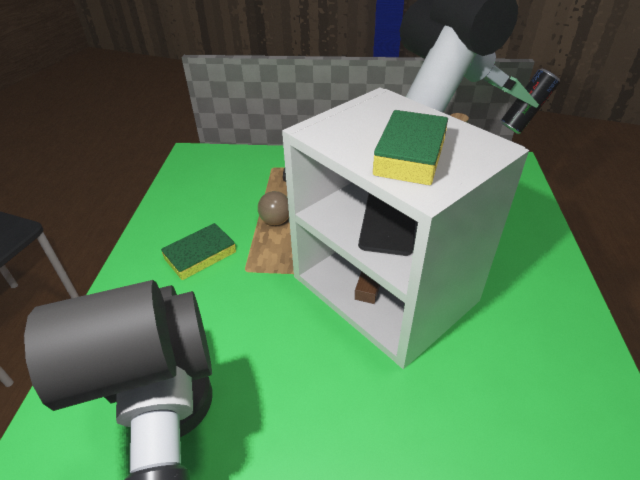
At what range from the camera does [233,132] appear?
135.2 cm

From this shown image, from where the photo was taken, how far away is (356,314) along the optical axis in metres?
0.738

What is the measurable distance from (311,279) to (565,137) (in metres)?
2.775

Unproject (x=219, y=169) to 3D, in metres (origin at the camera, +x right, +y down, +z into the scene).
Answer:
(-0.233, -0.163, 1.077)

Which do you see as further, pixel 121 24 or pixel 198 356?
pixel 121 24

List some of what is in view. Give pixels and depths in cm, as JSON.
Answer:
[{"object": "block", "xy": [366, 289], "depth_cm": 74.4}]

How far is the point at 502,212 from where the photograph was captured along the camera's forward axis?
0.629 meters

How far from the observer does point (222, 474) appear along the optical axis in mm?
577

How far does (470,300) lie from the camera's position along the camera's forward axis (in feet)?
2.416

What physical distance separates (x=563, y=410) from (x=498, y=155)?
357 millimetres

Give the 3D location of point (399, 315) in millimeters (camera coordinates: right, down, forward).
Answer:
(126, 119, 735)

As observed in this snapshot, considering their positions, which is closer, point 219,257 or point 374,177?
point 374,177

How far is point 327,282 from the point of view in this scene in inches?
31.10

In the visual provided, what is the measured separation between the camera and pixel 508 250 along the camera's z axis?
0.862m

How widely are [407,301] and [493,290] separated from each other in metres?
0.270

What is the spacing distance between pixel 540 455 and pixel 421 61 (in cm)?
92.9

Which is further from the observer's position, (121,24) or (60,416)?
(121,24)

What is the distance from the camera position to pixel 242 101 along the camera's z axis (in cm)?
128.4
